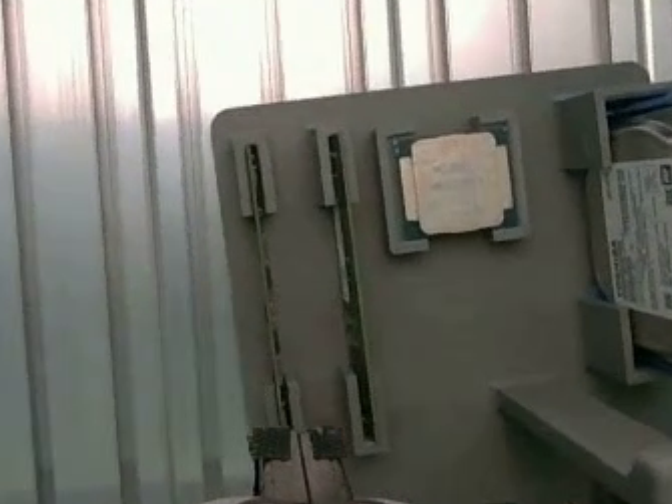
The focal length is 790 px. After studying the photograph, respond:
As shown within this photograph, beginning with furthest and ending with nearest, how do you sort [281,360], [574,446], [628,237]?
[281,360], [628,237], [574,446]

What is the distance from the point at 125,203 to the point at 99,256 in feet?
0.09

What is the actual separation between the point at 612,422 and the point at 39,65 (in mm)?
284

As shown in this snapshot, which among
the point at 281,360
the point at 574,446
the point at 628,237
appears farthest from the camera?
the point at 281,360

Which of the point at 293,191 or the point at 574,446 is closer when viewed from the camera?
the point at 574,446

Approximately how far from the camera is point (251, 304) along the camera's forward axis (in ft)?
1.18

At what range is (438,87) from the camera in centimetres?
36.6

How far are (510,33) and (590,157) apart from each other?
0.07 m

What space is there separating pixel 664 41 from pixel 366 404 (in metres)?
0.22

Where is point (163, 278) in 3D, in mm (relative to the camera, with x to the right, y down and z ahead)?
(-80, 12, 361)

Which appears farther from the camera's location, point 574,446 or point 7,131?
point 7,131

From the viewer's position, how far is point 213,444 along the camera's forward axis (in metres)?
0.37

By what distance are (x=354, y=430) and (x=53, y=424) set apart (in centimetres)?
13.8

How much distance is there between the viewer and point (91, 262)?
0.36 m

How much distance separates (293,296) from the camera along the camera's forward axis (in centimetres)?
36.1

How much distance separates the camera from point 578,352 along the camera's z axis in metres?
0.38

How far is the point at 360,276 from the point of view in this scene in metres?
0.34

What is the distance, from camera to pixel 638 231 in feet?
1.08

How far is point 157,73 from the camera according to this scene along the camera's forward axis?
1.165ft

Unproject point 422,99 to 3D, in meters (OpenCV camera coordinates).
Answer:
(0.039, -0.070, 0.365)

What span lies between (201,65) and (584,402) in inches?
8.74

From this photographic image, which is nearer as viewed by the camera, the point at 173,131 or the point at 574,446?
the point at 574,446

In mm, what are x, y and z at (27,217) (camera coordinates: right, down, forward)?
(-143, -16, 352)
